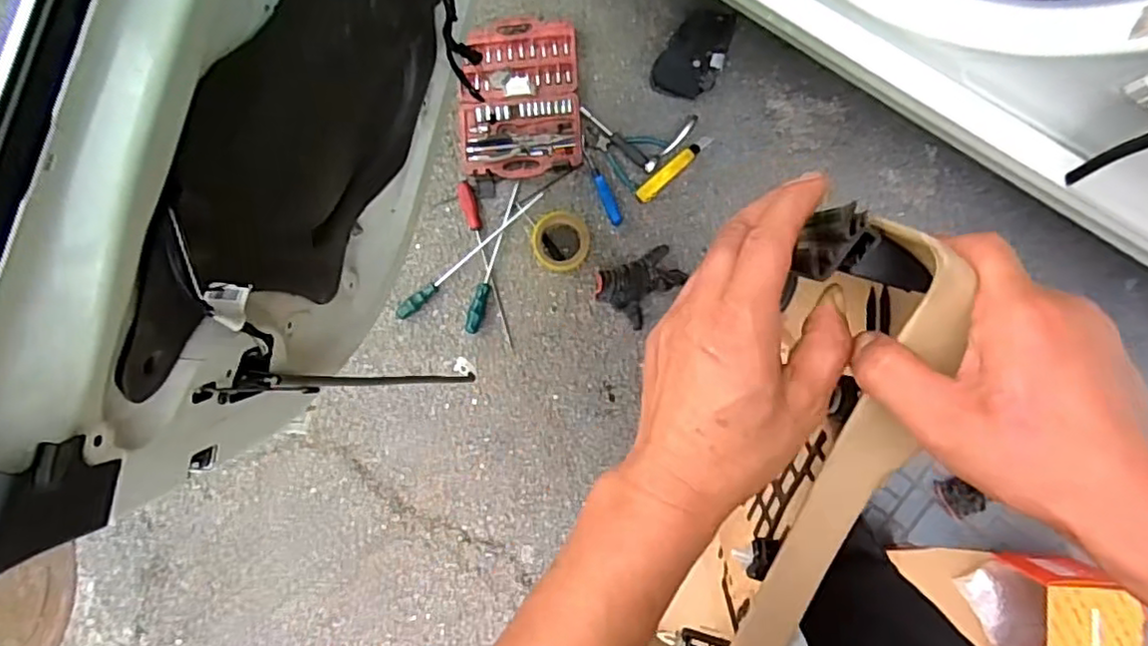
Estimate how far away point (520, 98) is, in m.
1.260
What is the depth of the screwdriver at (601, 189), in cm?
125.3
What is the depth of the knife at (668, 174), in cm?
125.0
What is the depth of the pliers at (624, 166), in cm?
126.8
